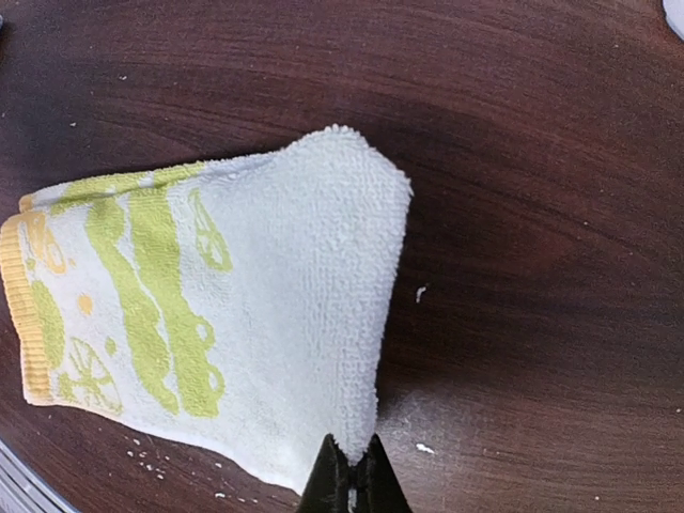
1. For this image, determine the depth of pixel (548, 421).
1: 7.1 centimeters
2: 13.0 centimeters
2
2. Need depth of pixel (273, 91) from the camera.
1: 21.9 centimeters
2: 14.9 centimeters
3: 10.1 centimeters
2
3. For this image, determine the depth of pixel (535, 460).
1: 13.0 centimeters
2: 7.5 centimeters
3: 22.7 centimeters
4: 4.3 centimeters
1
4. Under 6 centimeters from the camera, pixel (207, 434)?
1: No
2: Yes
1
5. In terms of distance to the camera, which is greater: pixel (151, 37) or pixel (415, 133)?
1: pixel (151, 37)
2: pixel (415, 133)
1
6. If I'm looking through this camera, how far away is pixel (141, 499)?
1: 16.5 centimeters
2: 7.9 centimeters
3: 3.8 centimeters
1
